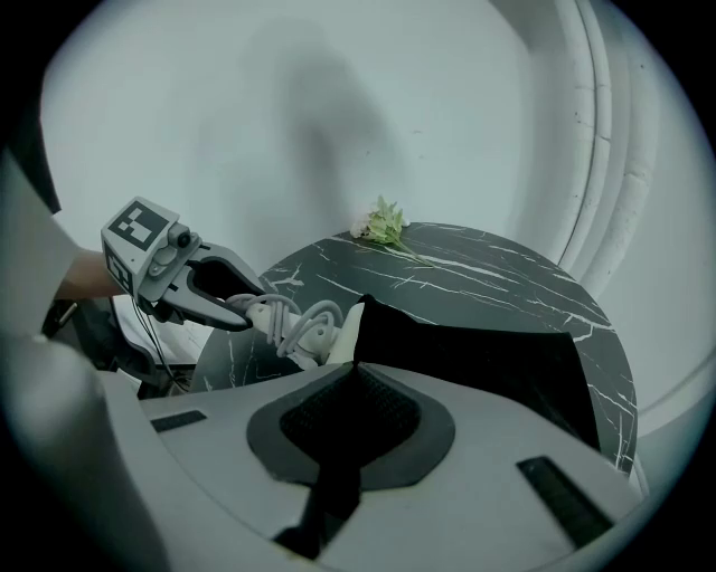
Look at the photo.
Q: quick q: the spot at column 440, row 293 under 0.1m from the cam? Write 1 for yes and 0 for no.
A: 0
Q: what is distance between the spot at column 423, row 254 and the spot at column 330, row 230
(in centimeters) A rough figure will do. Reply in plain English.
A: The real-world distance between the spot at column 423, row 254 and the spot at column 330, row 230 is approximately 30cm.
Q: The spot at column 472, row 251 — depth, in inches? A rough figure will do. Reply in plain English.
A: Relative to the camera, the spot at column 472, row 251 sits at a depth of 14in.
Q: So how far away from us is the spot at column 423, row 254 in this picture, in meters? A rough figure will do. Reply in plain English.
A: The distance between the lens and the spot at column 423, row 254 is 0.37m.
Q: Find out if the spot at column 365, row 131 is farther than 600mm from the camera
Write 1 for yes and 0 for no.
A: 0
